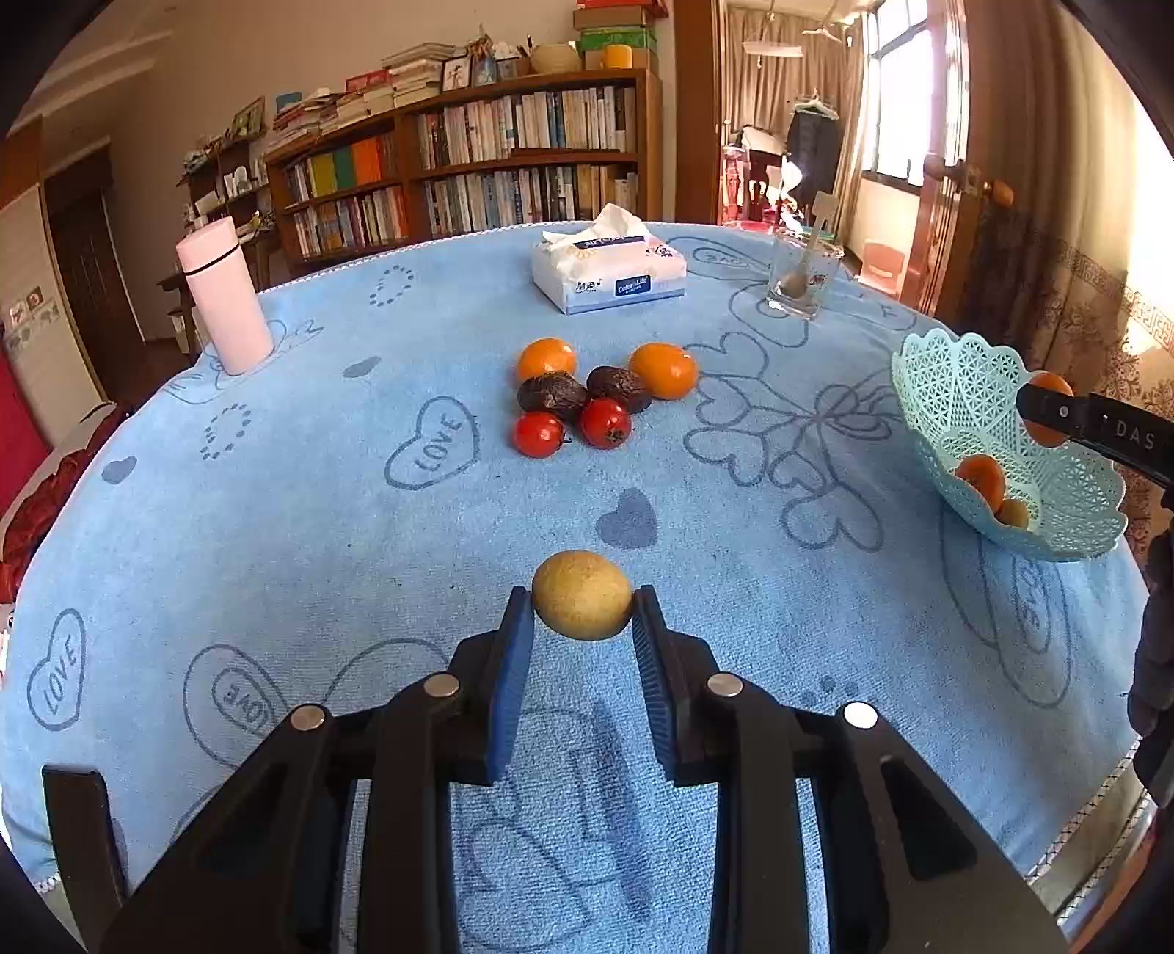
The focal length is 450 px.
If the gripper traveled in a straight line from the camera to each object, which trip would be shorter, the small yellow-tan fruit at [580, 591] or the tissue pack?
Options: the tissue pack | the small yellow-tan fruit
the small yellow-tan fruit
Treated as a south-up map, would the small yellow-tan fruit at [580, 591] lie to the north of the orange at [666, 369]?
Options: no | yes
yes
